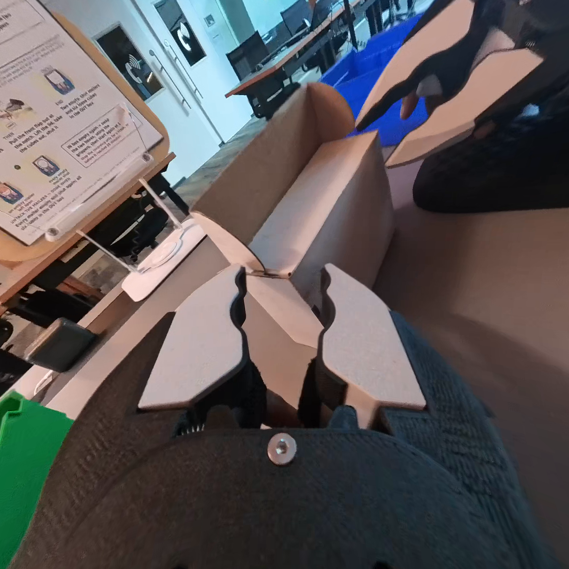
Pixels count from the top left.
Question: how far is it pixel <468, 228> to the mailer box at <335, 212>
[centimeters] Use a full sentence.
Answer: The straight-line distance between pixel <468, 228> and the mailer box at <335, 212> is 15.0 cm.

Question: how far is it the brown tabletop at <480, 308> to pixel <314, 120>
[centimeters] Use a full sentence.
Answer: The straight-line distance between the brown tabletop at <480, 308> and pixel <314, 120> is 19.4 cm.

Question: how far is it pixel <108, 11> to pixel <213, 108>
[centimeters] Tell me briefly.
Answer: The straight-line distance between pixel <108, 11> and pixel <213, 108> is 168.7 cm.

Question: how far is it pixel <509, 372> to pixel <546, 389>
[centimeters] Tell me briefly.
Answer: The straight-line distance between pixel <509, 372> and pixel <546, 389> is 1.6 cm.

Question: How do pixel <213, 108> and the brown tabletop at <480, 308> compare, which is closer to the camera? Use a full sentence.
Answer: Looking at pixel <213, 108> and the brown tabletop at <480, 308>, the camera sits closer to the brown tabletop at <480, 308>.

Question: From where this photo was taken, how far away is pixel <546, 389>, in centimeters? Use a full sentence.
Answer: From where the picture was taken, pixel <546, 389> is about 13.3 cm away.

